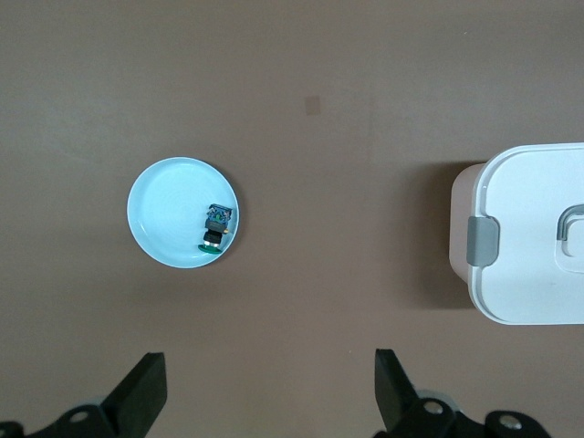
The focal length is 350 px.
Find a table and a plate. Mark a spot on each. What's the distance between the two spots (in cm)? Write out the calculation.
Table: at (268, 366), depth ≈ 64.0 cm
Plate: at (169, 205), depth ≈ 59.4 cm
Gap across the image ≈ 33.2 cm
Depth gap = 64.0 - 59.4 = 4.6 cm
Distance = √(gap across the image² + depth gap²) = √(33.2² + 4.6²) = 33.5 cm
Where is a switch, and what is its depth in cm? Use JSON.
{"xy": [217, 228], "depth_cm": 57.2}
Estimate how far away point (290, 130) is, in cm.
57.8
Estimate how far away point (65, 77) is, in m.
0.568
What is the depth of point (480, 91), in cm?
56.7
